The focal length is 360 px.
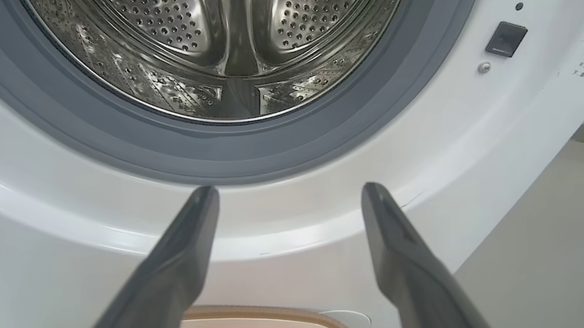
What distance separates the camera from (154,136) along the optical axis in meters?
0.298

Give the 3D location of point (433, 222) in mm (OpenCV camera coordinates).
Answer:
(133, 55, 339)

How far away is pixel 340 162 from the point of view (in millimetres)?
307

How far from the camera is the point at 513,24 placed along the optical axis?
0.770ft

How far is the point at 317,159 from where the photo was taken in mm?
305

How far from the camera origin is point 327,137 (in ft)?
0.990

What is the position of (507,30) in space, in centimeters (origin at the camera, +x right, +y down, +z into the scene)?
(14.3, -8.9, 23.6)

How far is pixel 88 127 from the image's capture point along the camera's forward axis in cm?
26.6

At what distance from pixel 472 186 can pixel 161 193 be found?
26.8 centimetres

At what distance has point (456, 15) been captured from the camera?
0.770 feet

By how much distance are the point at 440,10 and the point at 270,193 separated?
0.197 m

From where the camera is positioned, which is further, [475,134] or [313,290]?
[313,290]

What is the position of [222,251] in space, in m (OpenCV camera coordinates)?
(-0.066, 0.085, 0.348)

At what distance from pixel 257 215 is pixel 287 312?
0.441 ft

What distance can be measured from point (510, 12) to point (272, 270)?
0.977ft

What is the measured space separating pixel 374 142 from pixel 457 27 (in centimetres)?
10.2

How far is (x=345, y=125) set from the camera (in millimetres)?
295

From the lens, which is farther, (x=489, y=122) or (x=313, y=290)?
(x=313, y=290)

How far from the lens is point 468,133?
28.7 cm

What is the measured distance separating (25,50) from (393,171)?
0.286 meters
